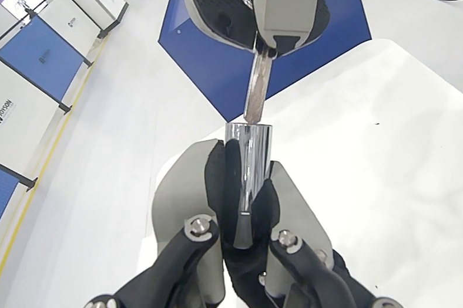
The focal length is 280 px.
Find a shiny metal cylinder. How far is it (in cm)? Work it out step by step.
Position in the image: (252, 138)
Edge pixels: (243, 248), (248, 124)
Span in pixels = √((248 - 243)² + (248 - 124)²) = 124 px
Physical span ≈ 4.9 cm
Distance from the camera = focal length · physical span / span in pixels = 280 · 4.9 / 124 = 11.1 cm
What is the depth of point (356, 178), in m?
0.413
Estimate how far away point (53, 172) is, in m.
2.929
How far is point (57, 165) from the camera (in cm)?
297.3
